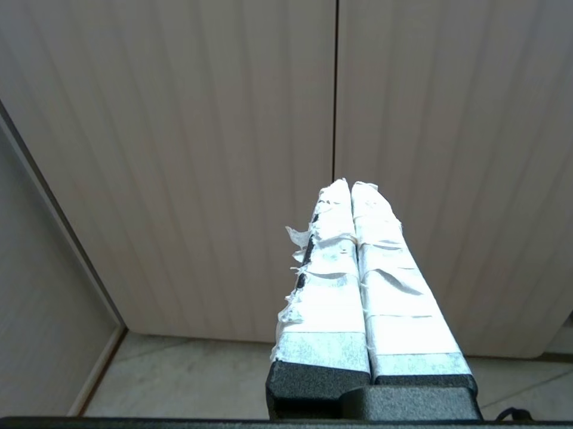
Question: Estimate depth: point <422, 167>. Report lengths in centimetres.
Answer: 49.0

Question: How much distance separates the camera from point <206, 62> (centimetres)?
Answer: 44.4

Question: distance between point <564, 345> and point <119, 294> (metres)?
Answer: 0.879

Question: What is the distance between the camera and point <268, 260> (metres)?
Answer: 0.644

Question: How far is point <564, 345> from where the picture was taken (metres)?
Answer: 0.727

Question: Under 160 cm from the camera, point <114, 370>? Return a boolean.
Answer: True

